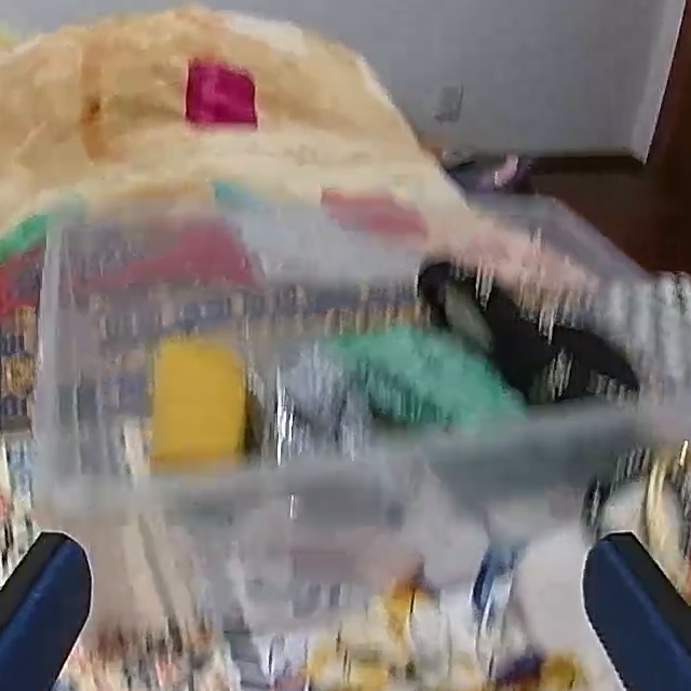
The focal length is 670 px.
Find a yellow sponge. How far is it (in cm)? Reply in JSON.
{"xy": [197, 376], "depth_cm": 25.0}
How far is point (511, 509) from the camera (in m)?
0.222
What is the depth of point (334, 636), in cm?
19.9
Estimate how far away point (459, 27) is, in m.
1.677
